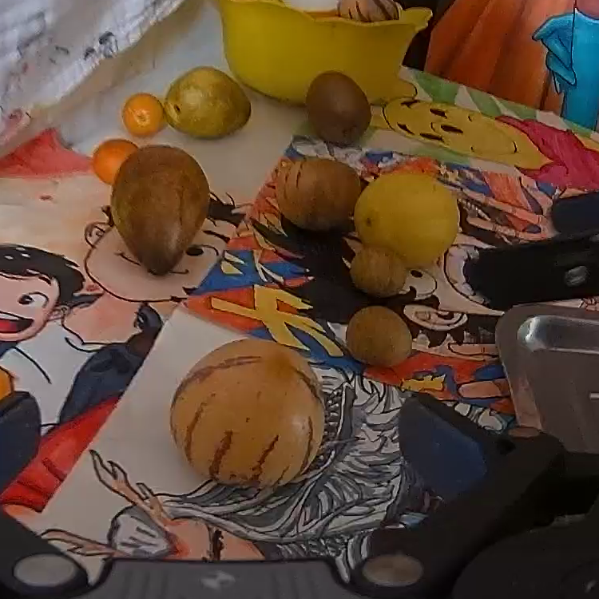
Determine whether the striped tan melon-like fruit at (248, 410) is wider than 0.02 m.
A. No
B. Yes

B

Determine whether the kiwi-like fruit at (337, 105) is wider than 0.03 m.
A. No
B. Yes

B

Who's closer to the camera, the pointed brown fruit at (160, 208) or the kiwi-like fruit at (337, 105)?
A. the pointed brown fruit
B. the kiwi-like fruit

A

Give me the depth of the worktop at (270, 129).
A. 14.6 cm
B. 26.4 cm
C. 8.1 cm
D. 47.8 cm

D

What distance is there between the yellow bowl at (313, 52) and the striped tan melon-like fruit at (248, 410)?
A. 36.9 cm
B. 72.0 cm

A

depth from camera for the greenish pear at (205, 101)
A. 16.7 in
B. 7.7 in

A

